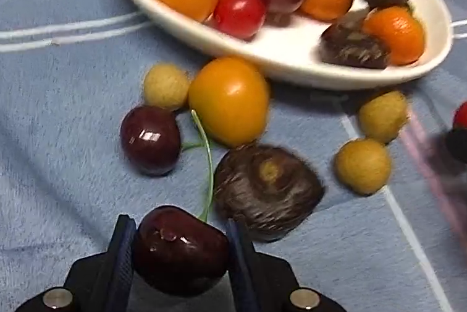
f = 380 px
larger camera distance the dark cherry located at (x=178, y=253) or the yellow-green fruit located at (x=363, y=164): The yellow-green fruit
the dark cherry located at (x=178, y=253) width: 27 millimetres
the orange tomato located at (x=230, y=91) distance to camera: 163 millimetres
